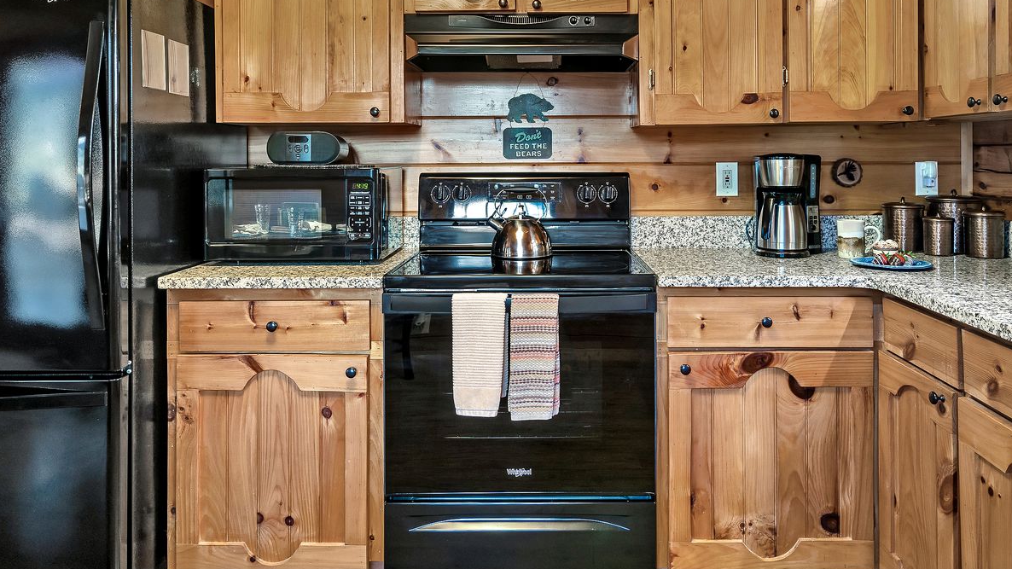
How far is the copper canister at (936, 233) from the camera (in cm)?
224.4
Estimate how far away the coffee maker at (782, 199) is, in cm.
221.1
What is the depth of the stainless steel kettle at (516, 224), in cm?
209.0
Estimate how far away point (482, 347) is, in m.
1.81
